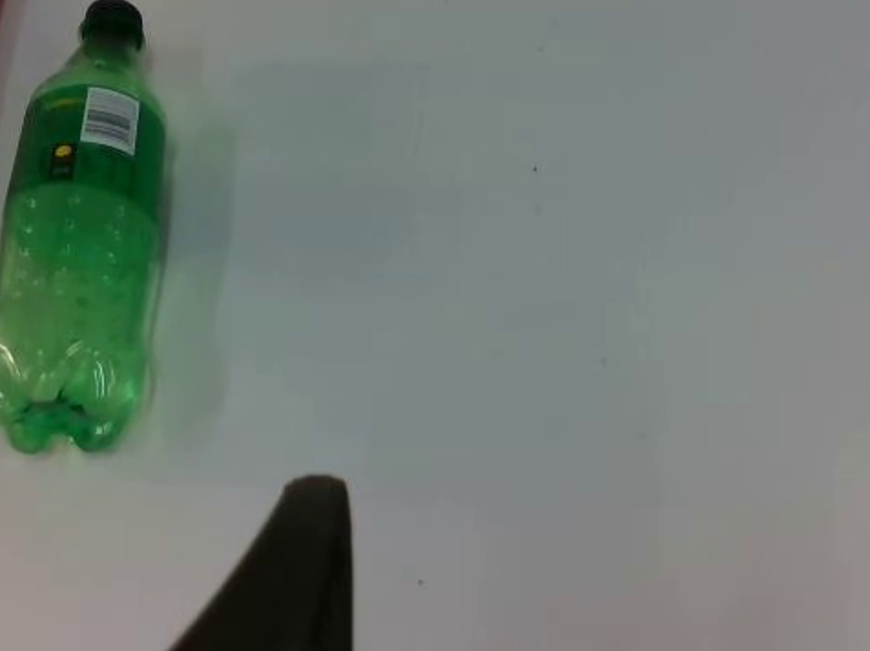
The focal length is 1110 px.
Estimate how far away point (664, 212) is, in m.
0.512
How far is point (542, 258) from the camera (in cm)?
49.8
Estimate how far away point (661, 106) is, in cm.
55.6
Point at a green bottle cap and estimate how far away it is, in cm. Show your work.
Position in the image: (112, 15)
Opposite edges: (86, 16), (144, 26)
Size in pixels = sqrt((144 - 86)^2 + (26 - 16)^2) = 59 px
Real size: about 2.8 cm
Depth = focal length * real size / size in pixels = 1110 * 2.8 / 59 = 52.7 cm
